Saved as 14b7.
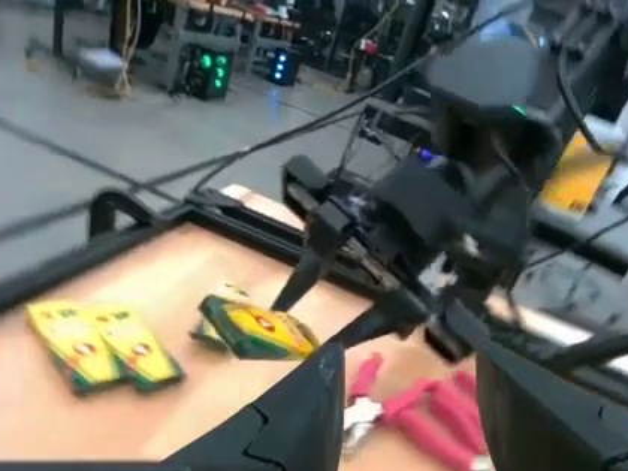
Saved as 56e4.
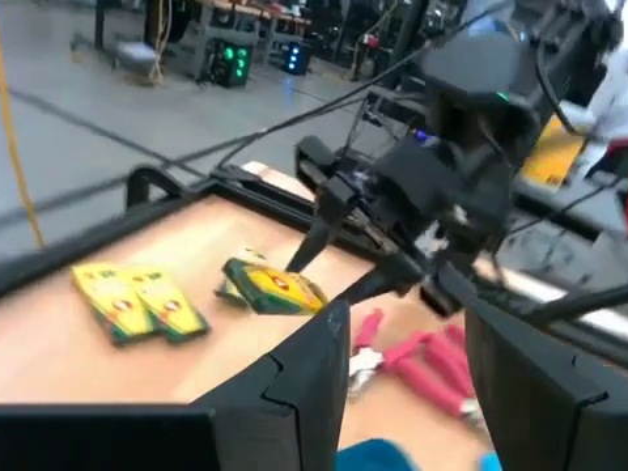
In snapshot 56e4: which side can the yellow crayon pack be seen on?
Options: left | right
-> left
